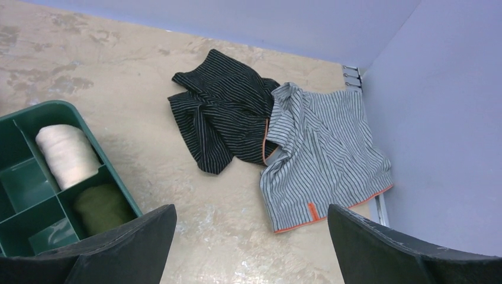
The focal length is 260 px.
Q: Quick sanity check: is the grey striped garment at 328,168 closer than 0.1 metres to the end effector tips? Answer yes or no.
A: No
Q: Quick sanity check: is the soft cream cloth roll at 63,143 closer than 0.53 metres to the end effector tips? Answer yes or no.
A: Yes
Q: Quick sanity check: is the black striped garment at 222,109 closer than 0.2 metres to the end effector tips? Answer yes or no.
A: No
